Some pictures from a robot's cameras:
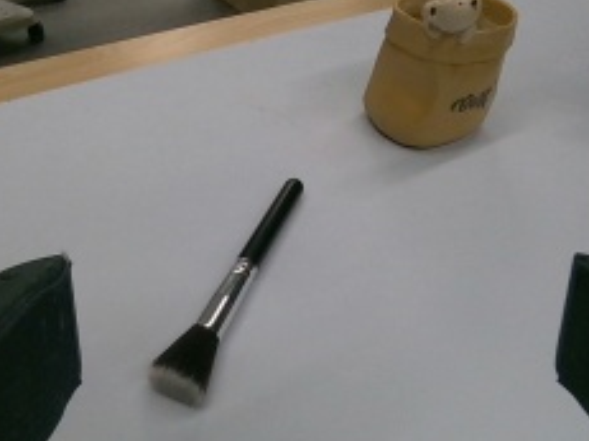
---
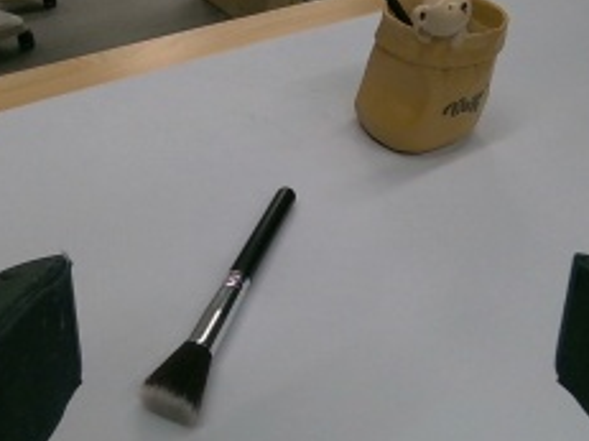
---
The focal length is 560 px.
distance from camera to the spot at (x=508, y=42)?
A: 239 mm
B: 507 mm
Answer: B
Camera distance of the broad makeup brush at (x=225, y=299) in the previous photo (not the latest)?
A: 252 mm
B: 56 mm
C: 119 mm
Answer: A
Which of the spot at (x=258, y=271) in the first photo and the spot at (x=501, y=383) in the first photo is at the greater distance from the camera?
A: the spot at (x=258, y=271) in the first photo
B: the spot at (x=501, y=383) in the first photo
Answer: A
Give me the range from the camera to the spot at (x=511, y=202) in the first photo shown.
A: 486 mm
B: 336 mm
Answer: B
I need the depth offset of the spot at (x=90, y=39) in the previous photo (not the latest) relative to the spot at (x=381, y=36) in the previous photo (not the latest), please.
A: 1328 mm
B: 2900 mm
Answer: A
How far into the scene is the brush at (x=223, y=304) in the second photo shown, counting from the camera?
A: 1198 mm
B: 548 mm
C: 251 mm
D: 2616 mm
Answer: C
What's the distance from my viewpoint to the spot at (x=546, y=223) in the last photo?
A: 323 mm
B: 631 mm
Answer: A
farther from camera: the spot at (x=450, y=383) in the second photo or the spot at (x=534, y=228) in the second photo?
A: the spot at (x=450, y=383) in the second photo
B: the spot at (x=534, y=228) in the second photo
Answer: B
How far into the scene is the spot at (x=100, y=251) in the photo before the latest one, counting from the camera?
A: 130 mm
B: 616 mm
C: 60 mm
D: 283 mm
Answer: D
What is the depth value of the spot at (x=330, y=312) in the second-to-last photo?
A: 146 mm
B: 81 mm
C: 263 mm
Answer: C
